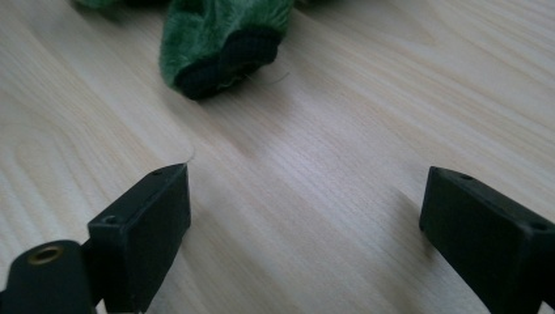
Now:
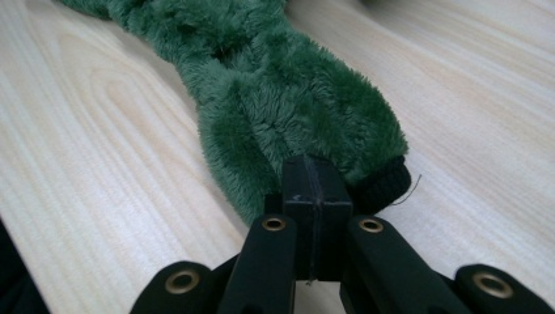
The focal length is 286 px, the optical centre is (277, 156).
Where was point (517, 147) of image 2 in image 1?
hidden
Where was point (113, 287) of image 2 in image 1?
out of view
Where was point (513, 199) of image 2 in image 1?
hidden
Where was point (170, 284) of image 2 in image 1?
on the gripper
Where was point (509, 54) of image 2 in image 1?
[485, 118]
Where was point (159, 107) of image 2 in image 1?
[83, 174]
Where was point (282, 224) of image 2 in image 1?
on the gripper
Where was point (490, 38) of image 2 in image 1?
[464, 100]
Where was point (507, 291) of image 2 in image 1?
on the gripper
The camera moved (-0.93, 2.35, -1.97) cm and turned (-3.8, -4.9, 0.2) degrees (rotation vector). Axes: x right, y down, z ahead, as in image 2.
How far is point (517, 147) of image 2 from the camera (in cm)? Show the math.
In image 1: hidden, so can't triangulate
Depth by eye ~ 11.5 cm
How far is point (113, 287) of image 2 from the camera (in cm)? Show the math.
In image 1: out of view, so can't triangulate
Depth by eye ~ 10.9 cm
